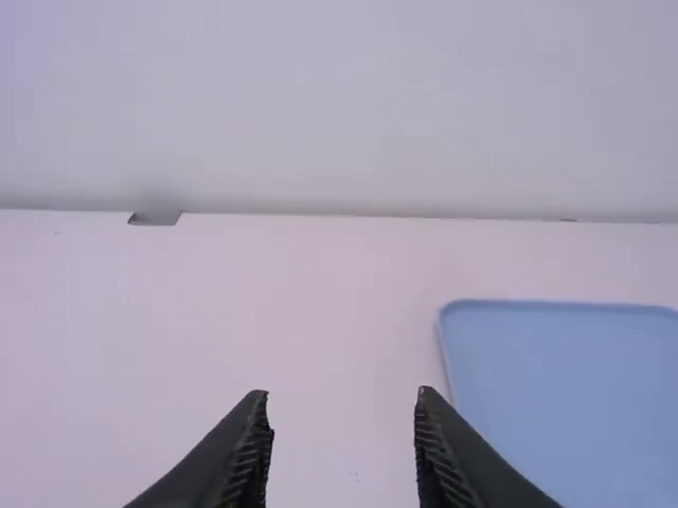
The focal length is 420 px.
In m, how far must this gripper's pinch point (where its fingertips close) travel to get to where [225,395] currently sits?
0.286

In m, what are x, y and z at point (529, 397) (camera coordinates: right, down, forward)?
(0.162, 0.119, 0.354)

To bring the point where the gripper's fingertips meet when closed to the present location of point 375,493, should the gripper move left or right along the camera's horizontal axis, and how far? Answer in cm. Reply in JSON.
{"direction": "right", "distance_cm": 2.4}

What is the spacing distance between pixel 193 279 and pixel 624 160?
1.852 ft

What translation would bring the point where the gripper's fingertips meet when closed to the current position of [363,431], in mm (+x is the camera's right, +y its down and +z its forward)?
(18, 102, 235)

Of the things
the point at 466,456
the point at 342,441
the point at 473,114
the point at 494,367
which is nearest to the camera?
the point at 466,456

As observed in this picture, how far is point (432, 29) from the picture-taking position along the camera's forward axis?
1.476ft

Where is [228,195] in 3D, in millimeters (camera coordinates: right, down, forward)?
(-156, -89, 577)

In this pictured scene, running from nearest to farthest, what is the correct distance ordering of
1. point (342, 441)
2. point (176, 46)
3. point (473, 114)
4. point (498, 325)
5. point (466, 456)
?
point (466, 456)
point (342, 441)
point (498, 325)
point (176, 46)
point (473, 114)

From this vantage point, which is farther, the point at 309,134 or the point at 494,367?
the point at 309,134

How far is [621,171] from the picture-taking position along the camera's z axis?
0.552 metres

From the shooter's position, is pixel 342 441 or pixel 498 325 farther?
pixel 498 325

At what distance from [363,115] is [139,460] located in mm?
423

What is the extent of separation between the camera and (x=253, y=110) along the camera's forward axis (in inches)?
19.87

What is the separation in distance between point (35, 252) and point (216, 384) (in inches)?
12.27

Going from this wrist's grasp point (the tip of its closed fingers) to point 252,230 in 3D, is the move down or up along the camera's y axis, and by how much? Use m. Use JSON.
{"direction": "up", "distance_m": 0.072}

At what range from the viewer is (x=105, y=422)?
32.9cm

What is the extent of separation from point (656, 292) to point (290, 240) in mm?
426

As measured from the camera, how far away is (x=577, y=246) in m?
0.527

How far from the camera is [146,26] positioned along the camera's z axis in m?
0.450

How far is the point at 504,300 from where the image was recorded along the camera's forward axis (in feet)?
1.428

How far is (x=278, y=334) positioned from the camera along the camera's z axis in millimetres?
404

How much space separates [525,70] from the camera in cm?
47.5

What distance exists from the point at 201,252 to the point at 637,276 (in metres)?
0.517

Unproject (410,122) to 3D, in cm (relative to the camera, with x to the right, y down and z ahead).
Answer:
(8.7, -16.9, 51.3)

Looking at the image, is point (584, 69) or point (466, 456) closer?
point (466, 456)

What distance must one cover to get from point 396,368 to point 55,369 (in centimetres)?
30.5
